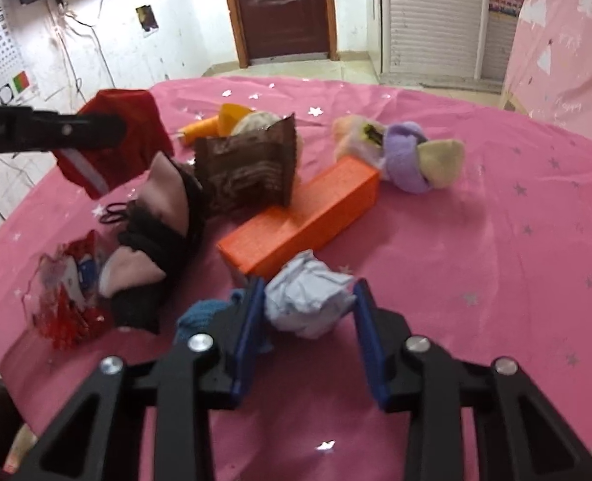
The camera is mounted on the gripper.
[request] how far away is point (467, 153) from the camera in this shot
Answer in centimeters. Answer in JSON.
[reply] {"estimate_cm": 19.2}
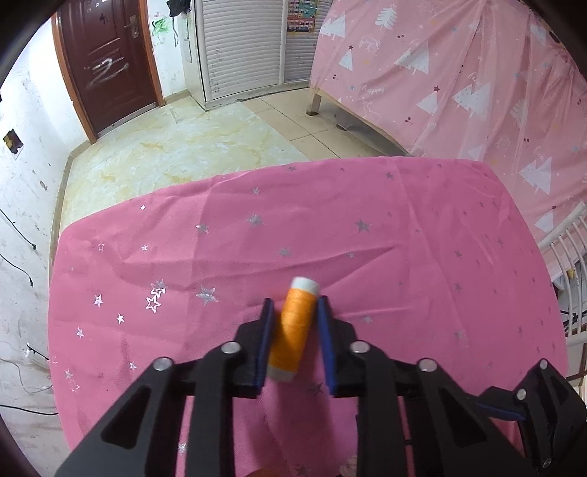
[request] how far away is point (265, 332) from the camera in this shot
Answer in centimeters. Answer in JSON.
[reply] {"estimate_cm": 9.2}
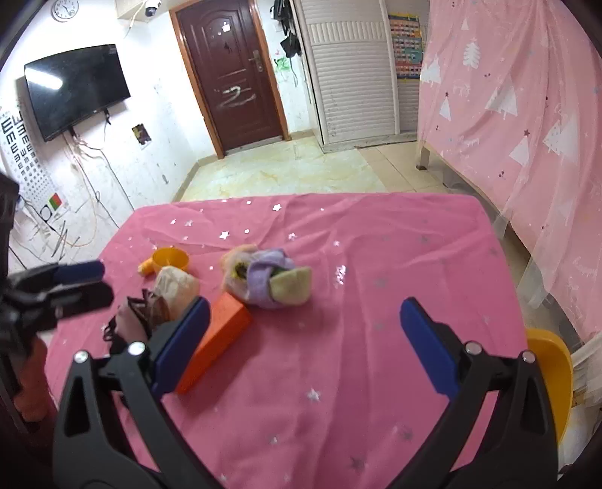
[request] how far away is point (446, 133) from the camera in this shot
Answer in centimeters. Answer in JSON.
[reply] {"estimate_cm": 114.7}
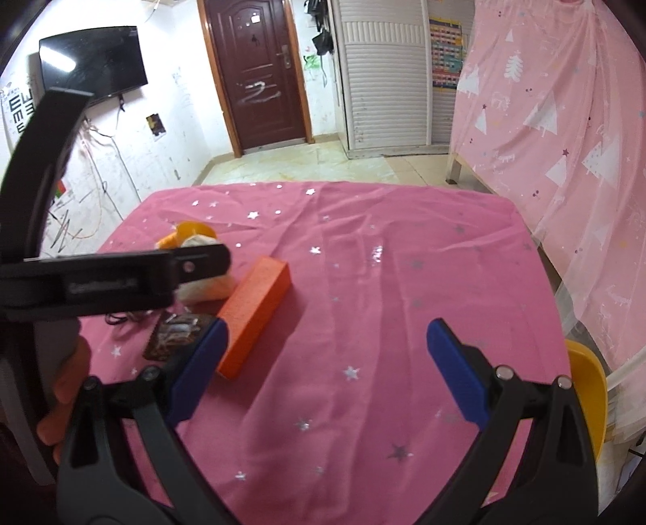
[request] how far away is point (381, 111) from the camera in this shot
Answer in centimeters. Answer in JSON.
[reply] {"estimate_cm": 178.8}
